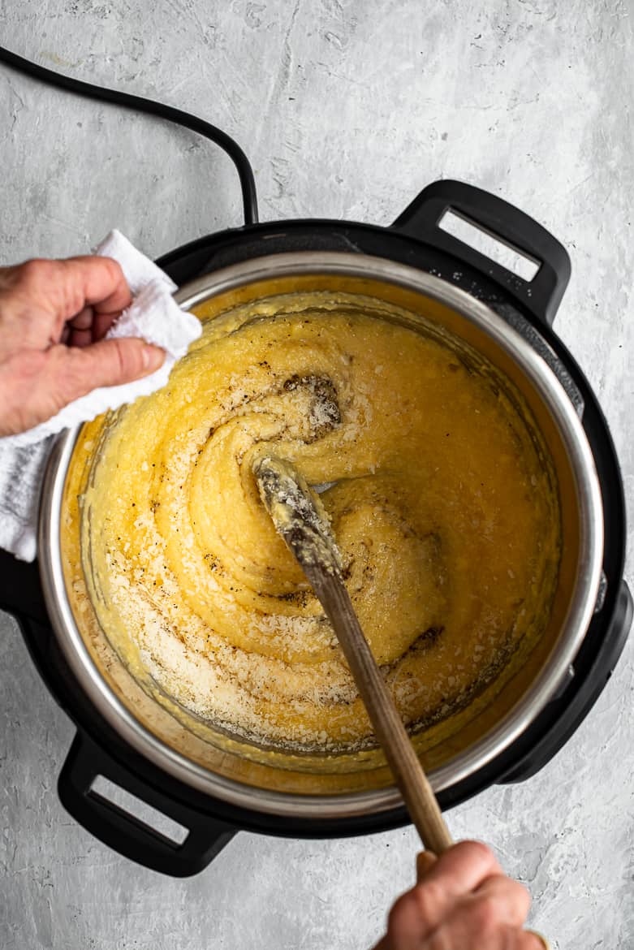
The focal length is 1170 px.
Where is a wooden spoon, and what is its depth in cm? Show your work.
Position in the image: (351, 636)
Edge pixels: (270, 456), (444, 849)
Apparent size = √((444 - 270)² + (849 - 456)²) = 430 px
Physical size ≈ 19.2 cm
Distance from the camera = focal length × physical size / apparent size = 1170 × 19.2 / 430 = 52.2 cm
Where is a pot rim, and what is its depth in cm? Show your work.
Position in the image: (558, 649)
Edge pixels: (152, 760), (532, 350)
Apparent size = √((532 - 152)² + (760 - 350)²) = 559 px
Physical size ≈ 23.2 cm
Distance from the camera = focal length × physical size / apparent size = 1170 × 23.2 / 559 = 48.6 cm
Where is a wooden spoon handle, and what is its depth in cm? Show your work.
Position in the image: (381, 714)
Edge pixels: (313, 568), (442, 850)
Apparent size = √((442 - 313)² + (850 - 568)²) = 310 px
Physical size ≈ 12.5 cm
Distance from the camera = focal length × physical size / apparent size = 1170 × 12.5 / 310 = 47.2 cm
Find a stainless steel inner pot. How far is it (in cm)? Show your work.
Position in the image: (369, 769)
Edge pixels: (191, 783), (521, 335)
Apparent size = √((521 - 191)² + (783 - 335)²) = 556 px
Physical size ≈ 23.4 cm
Distance from the camera = focal length × physical size / apparent size = 1170 × 23.4 / 556 = 49.2 cm
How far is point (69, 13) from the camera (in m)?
0.62
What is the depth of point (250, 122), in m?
0.62
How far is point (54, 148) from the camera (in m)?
0.62
